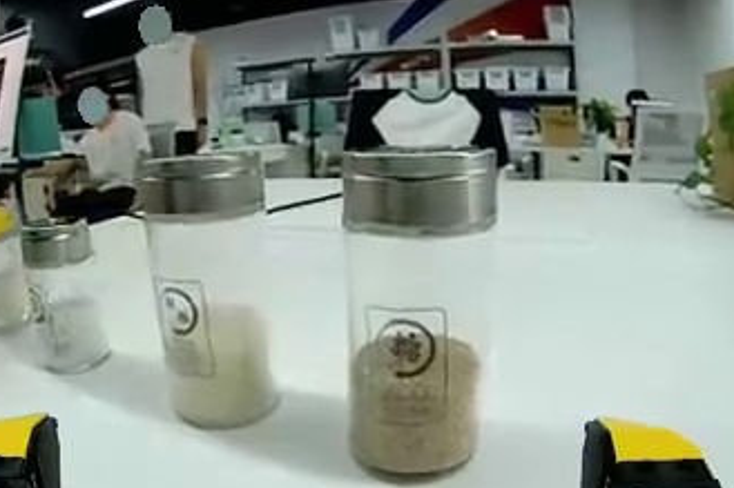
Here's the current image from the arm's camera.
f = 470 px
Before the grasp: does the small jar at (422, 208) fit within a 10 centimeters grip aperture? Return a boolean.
true

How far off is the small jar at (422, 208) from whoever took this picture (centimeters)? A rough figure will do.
It's roughly 13 centimeters from the lens.

